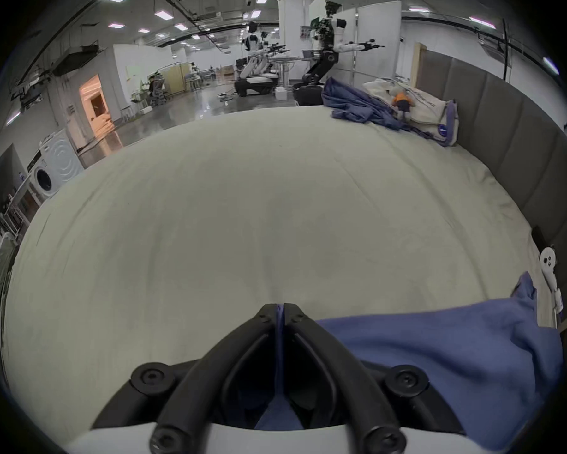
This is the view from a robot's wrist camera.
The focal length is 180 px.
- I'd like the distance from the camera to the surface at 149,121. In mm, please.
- 2825 millimetres
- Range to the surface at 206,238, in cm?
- 17.2 centimetres
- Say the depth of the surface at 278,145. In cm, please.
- 30.2 centimetres
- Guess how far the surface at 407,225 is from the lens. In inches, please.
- 7.0 inches
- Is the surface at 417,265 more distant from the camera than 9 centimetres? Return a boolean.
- True
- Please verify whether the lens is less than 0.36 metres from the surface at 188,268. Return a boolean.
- True
